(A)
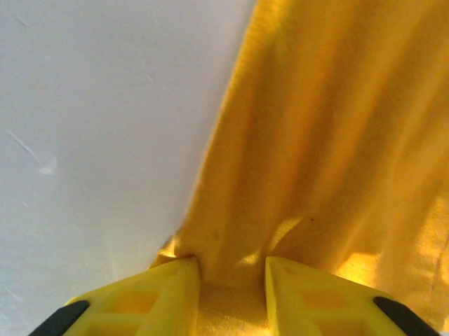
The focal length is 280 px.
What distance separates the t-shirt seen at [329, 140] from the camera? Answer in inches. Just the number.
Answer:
3.1
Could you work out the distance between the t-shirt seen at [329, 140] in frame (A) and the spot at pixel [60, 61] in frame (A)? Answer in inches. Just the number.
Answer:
2.8
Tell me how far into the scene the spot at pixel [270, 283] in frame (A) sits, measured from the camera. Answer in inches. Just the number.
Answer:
3.1
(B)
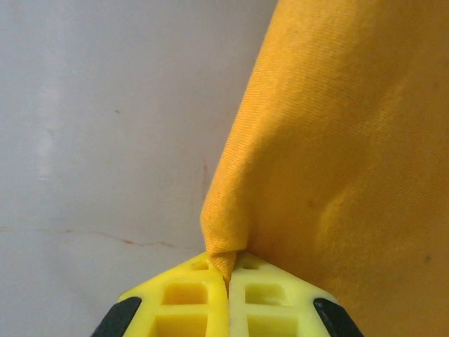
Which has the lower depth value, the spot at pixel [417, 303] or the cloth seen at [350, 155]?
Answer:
cloth seen at [350, 155]
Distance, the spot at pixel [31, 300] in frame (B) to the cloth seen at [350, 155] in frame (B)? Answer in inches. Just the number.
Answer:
5.4
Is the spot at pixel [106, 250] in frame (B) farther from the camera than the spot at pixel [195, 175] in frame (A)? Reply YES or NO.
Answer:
YES.
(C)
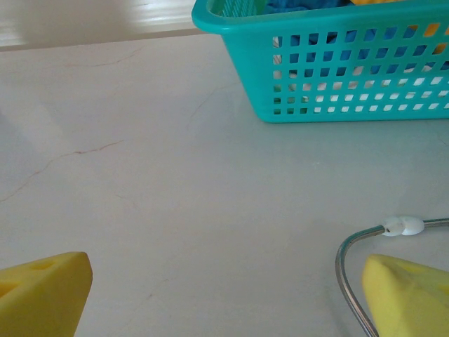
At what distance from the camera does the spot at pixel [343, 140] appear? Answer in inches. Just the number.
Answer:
8.8
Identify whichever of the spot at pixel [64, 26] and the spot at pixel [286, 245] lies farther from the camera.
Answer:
spot at pixel [64, 26]
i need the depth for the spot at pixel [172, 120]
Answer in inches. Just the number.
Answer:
10.7
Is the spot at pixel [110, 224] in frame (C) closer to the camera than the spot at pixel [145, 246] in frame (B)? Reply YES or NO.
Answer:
NO.
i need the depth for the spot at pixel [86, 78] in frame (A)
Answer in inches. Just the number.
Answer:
2.5
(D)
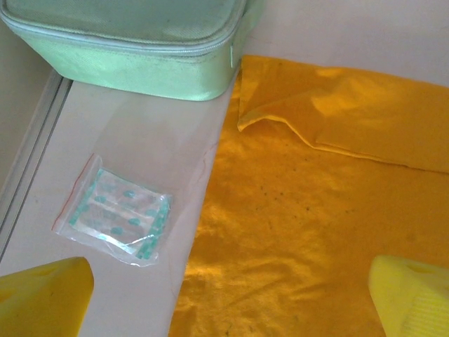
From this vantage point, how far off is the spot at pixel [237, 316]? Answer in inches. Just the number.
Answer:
10.1
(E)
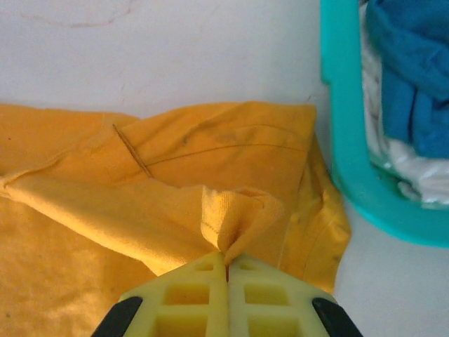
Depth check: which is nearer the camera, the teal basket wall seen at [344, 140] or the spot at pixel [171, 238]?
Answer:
teal basket wall seen at [344, 140]
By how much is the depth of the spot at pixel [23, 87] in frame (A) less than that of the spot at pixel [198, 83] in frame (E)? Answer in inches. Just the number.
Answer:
6.6
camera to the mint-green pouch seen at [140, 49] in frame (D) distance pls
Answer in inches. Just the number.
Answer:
9.2
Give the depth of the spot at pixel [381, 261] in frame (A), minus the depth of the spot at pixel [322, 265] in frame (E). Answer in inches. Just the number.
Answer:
-3.7
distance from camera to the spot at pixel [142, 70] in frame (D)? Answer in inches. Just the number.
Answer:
10.4
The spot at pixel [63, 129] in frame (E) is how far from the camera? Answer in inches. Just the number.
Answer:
8.5
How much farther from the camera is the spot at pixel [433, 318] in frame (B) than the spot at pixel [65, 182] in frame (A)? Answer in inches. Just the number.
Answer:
1.7
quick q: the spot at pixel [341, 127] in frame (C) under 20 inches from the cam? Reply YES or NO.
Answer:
YES.
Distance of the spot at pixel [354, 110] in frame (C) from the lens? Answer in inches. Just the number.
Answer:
8.5
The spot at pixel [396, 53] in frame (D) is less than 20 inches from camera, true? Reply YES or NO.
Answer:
YES.
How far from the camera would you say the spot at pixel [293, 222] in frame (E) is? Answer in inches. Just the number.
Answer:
7.6
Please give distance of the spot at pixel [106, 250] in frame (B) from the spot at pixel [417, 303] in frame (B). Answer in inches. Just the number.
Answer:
5.1
